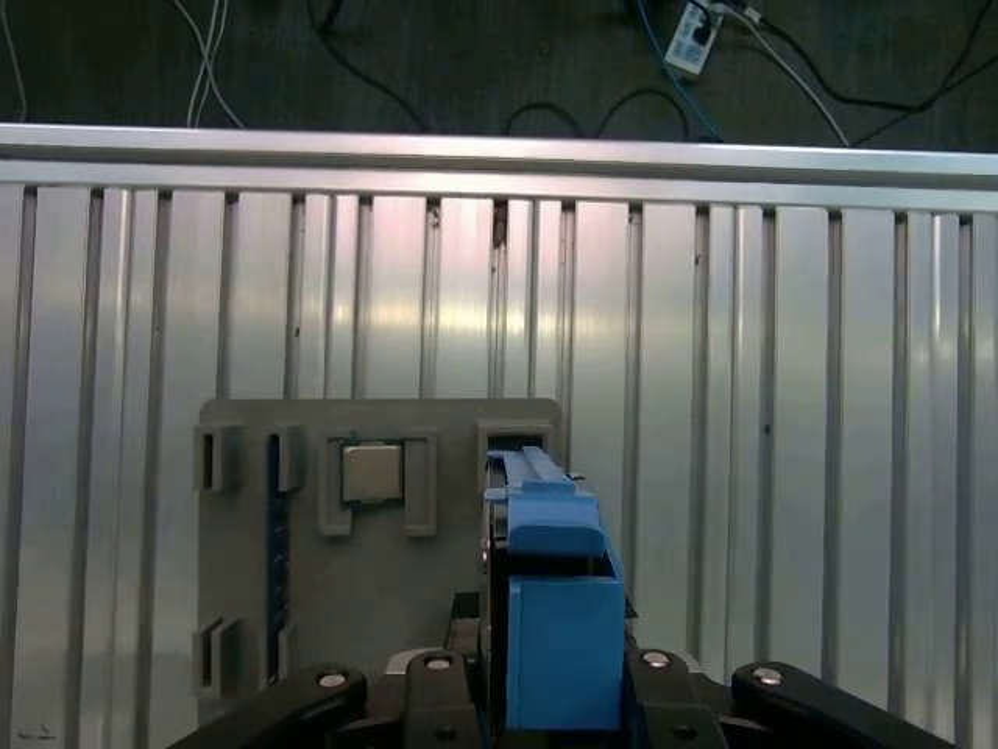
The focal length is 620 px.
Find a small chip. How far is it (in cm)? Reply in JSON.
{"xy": [371, 470], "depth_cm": 34.3}
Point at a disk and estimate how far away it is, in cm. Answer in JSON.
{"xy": [554, 599], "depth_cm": 11.1}
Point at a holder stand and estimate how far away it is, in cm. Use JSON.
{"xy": [251, 593], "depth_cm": 34.9}
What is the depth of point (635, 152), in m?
0.366
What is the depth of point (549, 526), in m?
0.114
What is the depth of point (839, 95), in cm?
123.2
